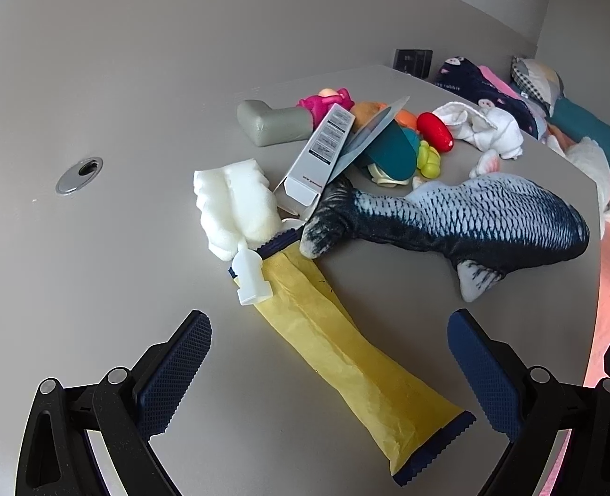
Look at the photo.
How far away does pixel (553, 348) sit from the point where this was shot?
13.9 centimetres.

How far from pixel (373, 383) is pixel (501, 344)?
5.8 centimetres.

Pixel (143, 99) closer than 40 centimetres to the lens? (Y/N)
Y.

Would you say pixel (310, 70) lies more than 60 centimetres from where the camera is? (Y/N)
N.

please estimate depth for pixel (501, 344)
7.4 centimetres.

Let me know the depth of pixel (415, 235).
17.5 centimetres.

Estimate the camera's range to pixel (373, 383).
11.3 centimetres.

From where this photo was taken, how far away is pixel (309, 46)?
38.6 centimetres.

